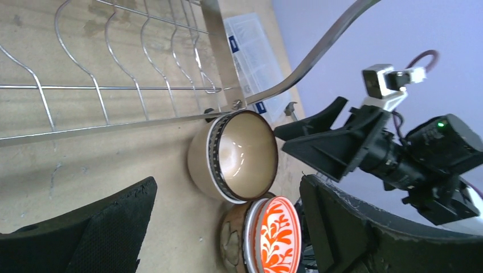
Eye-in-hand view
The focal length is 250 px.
The straight-line distance between the gripper tips and the dish rack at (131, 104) is nineteen centimetres.
